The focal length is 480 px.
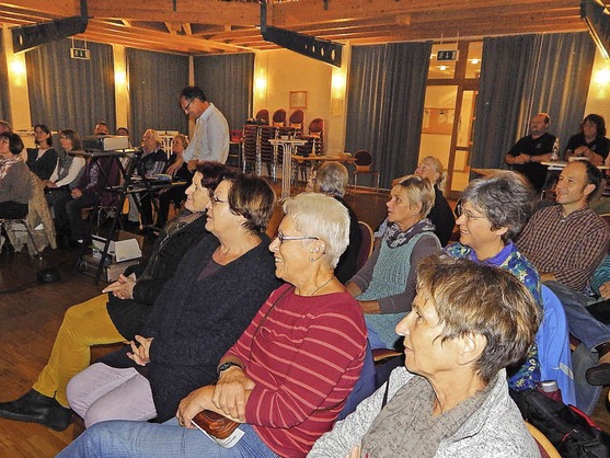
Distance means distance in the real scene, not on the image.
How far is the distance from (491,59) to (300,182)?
192 inches

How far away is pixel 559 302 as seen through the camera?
1772 mm

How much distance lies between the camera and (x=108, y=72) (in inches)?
495

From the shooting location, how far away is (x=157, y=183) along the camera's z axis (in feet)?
15.2

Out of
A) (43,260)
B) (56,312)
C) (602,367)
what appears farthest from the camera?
(43,260)

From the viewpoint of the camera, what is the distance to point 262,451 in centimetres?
147

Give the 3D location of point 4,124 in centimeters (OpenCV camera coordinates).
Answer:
(-430, -150, 686)

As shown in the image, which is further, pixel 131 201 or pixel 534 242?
pixel 131 201

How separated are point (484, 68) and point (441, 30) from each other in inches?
44.5

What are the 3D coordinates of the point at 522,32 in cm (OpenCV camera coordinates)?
(396, -358, 868)

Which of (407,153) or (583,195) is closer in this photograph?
(583,195)

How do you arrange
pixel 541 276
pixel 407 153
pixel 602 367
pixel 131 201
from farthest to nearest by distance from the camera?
pixel 407 153, pixel 131 201, pixel 541 276, pixel 602 367

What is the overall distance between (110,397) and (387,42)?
9.84 metres

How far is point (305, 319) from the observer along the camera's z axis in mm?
1474

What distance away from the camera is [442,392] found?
1126 millimetres

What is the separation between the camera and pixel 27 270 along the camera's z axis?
467cm

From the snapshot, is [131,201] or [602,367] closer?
[602,367]

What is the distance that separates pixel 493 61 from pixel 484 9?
6.99 ft

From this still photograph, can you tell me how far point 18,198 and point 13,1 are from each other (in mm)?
4632

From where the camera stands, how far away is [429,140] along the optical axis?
1148cm

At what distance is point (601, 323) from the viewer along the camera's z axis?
7.31 ft

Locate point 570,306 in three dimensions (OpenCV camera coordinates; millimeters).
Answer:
(1259, 367, 2268)

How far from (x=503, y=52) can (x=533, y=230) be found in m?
7.14
